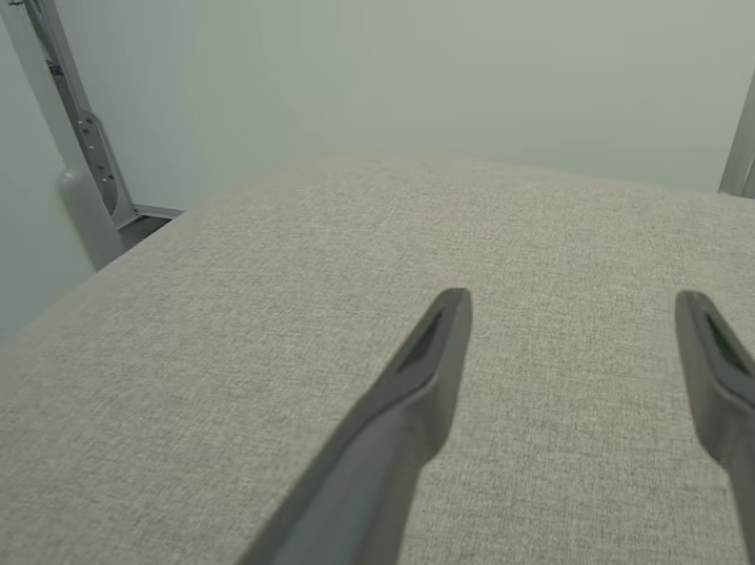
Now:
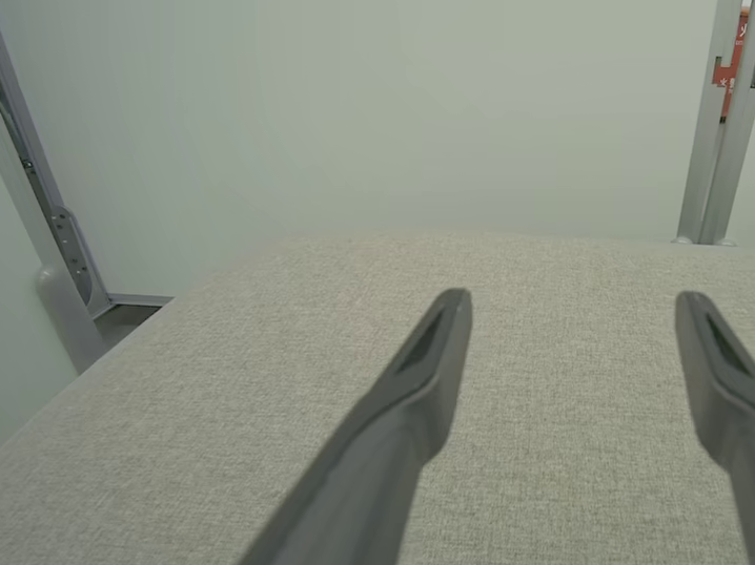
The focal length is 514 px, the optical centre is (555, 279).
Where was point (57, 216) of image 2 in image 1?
[83, 122]
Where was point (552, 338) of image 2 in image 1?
[590, 281]
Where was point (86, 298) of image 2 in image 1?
[111, 207]
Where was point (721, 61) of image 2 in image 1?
out of view
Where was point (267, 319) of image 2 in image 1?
[286, 235]
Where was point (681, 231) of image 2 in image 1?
[724, 187]
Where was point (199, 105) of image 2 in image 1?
[228, 12]
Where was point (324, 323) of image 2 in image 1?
[345, 244]
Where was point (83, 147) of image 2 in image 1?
[110, 50]
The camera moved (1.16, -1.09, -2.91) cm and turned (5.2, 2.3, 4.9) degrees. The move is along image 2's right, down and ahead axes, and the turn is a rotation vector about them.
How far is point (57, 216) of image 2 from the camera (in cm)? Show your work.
In image 1: (83, 122)
Lens distortion: too large to triangulate
Depth: about 80.0 cm
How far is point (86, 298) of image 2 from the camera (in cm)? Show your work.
In image 1: (111, 207)
Lens distortion: too large to triangulate
Depth: about 83.6 cm
